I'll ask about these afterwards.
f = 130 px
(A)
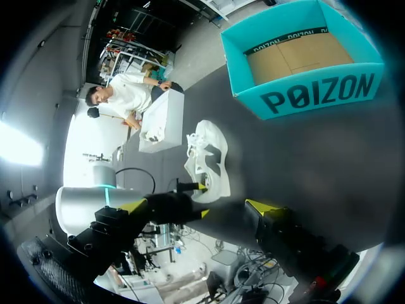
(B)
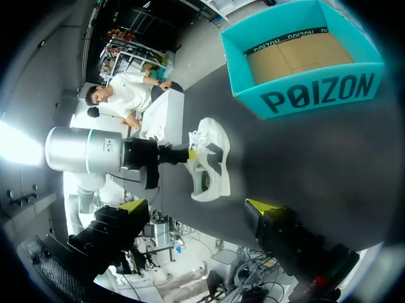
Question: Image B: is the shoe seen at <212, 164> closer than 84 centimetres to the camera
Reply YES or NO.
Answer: YES

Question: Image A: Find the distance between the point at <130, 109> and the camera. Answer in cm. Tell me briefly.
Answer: Somewhere near 139 centimetres.

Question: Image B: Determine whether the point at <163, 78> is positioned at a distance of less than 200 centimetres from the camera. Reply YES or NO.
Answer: NO

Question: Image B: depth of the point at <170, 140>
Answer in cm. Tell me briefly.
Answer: 59 centimetres from the camera.

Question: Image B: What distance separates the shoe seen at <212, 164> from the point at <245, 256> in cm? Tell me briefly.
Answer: Best guess: 111 centimetres.

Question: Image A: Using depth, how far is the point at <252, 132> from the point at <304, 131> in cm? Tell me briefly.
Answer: My estimate is 16 centimetres.

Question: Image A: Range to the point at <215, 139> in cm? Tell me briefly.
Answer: Around 43 centimetres.

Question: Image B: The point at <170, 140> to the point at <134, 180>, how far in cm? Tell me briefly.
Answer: Roughly 90 centimetres.

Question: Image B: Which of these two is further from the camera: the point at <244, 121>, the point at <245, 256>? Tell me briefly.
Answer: It would be the point at <245, 256>.

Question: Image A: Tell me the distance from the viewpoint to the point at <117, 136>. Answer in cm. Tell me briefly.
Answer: Its depth is about 441 centimetres.

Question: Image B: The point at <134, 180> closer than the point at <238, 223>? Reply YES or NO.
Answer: NO

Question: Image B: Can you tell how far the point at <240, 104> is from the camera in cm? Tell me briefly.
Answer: About 42 centimetres.

